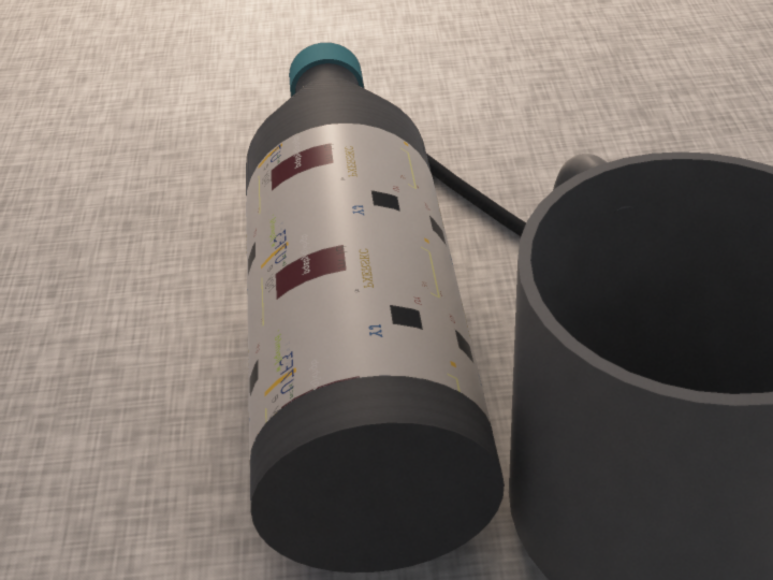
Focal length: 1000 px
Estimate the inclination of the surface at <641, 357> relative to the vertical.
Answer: 0°
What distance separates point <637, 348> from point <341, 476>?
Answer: 0.110 m
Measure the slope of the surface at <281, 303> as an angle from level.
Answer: 37°
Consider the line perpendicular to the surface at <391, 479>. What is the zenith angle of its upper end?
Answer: 90°
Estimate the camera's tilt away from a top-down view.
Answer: 46°
